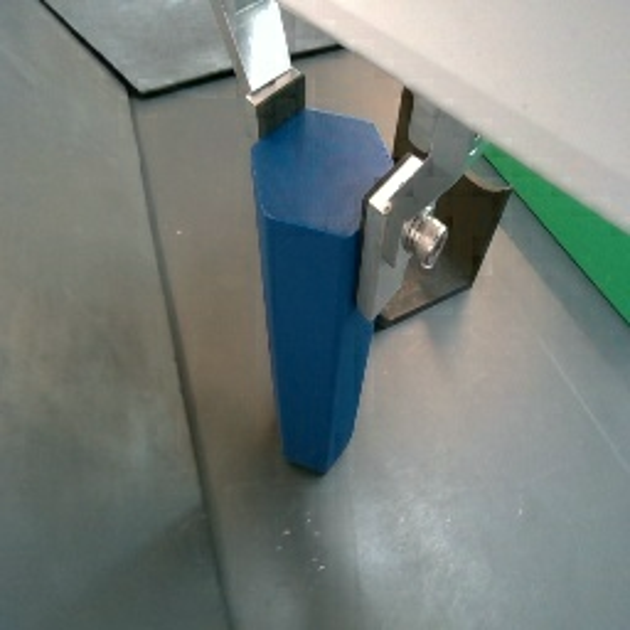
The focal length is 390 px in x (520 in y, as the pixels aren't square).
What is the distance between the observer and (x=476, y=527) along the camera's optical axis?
22.2cm

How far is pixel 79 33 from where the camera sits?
385mm

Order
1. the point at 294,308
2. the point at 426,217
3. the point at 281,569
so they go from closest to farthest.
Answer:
the point at 426,217 < the point at 294,308 < the point at 281,569

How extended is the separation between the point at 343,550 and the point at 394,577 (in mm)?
30

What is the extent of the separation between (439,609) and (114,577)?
0.163 m

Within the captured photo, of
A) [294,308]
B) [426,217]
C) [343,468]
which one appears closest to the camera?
[426,217]

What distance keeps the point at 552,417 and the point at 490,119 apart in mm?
235

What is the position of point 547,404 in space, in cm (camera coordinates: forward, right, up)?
(25.6, 16.1, -4.6)

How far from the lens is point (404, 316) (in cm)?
28.2

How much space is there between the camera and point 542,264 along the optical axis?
311 mm

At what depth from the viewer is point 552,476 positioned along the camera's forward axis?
23.5 centimetres

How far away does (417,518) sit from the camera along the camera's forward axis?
0.735 feet

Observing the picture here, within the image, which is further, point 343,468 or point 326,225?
point 343,468

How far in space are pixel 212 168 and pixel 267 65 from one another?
9.64 inches

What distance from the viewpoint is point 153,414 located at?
223mm

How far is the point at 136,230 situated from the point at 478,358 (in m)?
0.267

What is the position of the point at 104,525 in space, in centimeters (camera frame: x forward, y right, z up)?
(17.5, -9.3, -7.3)

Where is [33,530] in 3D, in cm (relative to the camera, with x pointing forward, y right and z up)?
(15.5, -11.2, -6.6)

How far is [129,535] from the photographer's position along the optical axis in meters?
0.180

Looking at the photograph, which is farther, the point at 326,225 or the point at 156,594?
the point at 156,594

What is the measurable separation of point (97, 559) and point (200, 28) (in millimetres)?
401

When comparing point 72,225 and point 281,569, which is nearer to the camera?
point 281,569

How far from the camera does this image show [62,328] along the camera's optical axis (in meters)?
0.210
